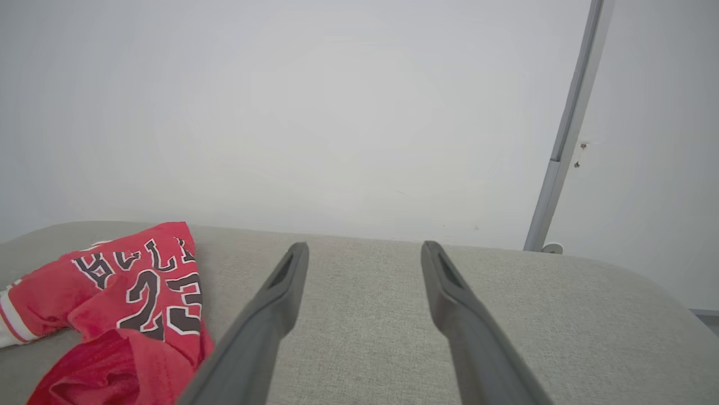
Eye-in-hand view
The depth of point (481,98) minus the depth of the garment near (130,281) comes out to 7.9 in.
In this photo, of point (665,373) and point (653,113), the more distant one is point (653,113).
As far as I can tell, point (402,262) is 14.6 in from the camera.
